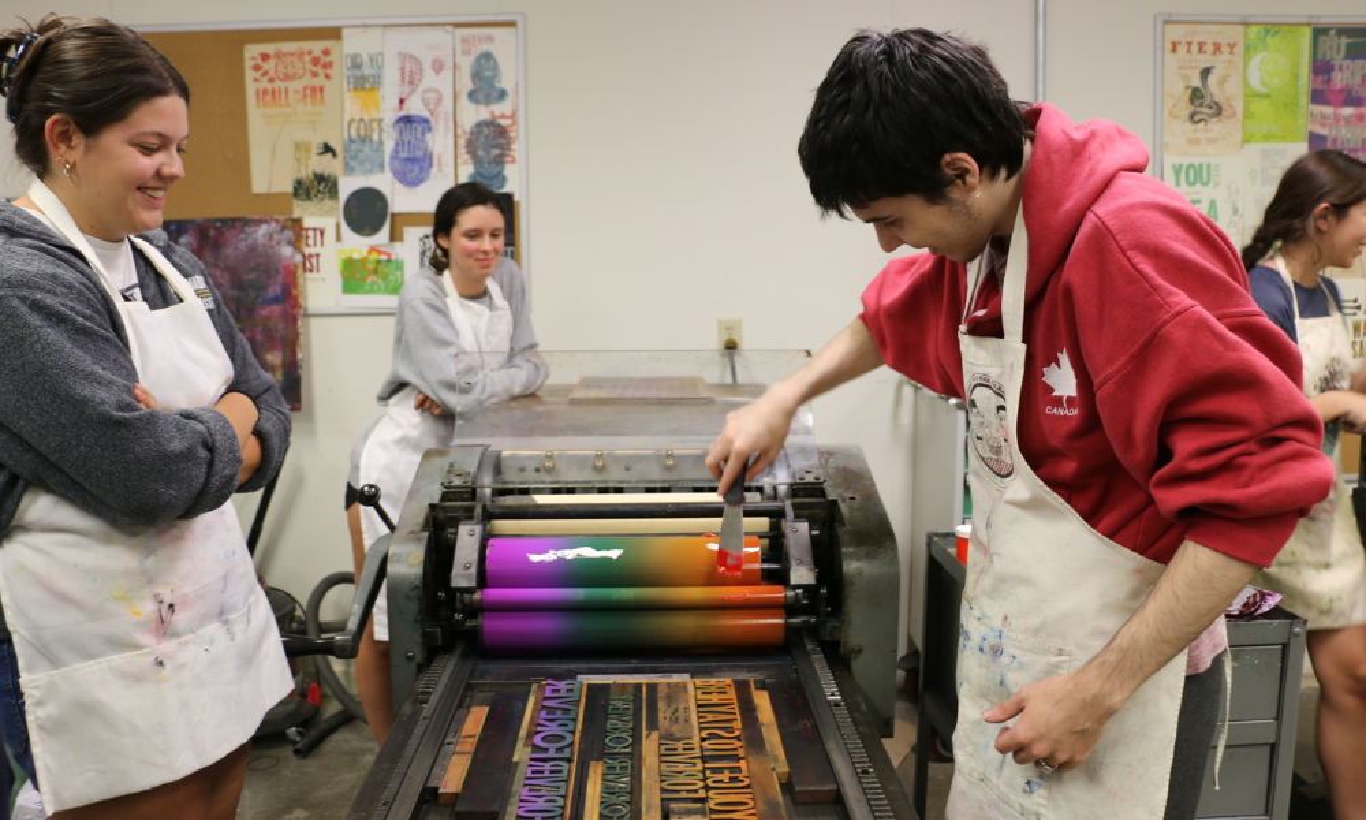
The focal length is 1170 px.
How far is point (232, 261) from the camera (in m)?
3.351
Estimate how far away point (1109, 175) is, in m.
1.314
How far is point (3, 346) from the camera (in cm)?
148.1
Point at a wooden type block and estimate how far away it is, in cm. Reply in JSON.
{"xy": [802, 744], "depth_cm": 155.4}
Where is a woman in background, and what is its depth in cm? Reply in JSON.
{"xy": [440, 383], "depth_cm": 274.4}
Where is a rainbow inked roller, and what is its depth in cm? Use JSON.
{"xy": [633, 630], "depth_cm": 176.6}
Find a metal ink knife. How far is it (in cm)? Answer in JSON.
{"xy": [732, 530], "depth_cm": 164.8}
